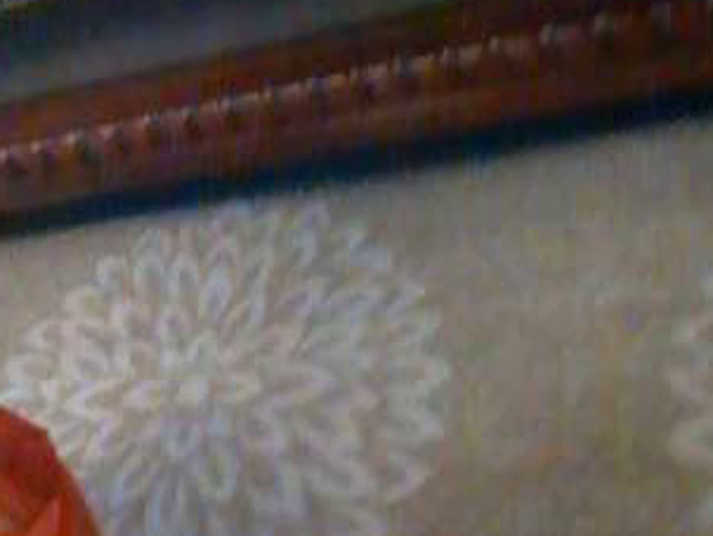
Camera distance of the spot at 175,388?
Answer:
Roughly 69.3 cm
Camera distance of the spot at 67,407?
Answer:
Roughly 69.9 cm
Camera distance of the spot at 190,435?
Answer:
Roughly 65.4 cm
